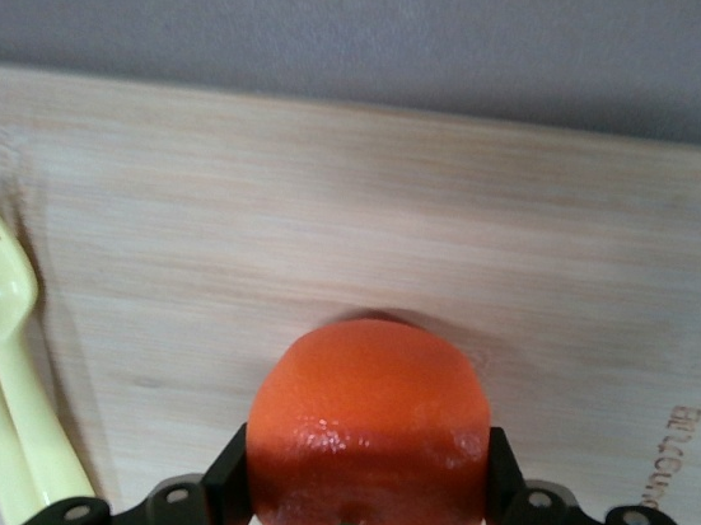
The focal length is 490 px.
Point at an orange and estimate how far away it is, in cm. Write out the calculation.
Pixel: (369, 421)
Opposite edges: (247, 448), (486, 448)
Size in pixels = 486 - 247 = 239 px
True size ≈ 6.5 cm
Depth = focal length * true size / size in pixels = 490 * 6.5 / 239 = 13.3 cm
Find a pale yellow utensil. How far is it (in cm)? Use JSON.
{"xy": [59, 476], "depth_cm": 20.0}
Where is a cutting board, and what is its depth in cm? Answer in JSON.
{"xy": [616, 281], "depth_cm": 15.4}
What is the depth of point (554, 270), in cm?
15.5
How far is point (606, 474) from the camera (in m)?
0.18
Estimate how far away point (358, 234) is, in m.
0.16
